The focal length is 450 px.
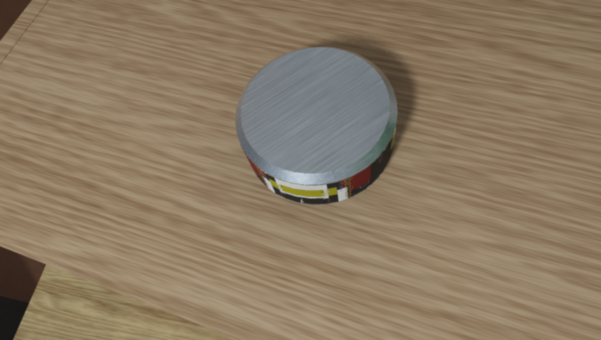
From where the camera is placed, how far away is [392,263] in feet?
0.737

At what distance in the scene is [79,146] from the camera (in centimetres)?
28.0

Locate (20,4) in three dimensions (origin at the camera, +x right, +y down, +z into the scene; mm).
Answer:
(-1434, -849, 2288)

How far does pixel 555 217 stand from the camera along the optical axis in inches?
8.84

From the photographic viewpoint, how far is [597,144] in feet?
0.782

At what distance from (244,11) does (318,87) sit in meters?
0.115

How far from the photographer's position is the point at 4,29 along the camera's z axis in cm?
222.3

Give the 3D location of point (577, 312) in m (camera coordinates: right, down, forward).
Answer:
(0.127, 0.065, 0.205)

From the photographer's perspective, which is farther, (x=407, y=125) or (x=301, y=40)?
(x=301, y=40)

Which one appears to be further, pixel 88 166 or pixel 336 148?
pixel 88 166

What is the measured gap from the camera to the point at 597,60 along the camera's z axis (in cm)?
26.0

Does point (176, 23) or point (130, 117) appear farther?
point (176, 23)

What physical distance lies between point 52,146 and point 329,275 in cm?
19.4

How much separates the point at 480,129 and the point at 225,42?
0.173 m

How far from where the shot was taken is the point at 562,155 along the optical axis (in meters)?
0.238

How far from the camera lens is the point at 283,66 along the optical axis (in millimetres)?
243

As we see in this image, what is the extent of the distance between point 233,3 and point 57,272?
0.558 meters

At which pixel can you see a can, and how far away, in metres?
(317, 125), 0.224 metres
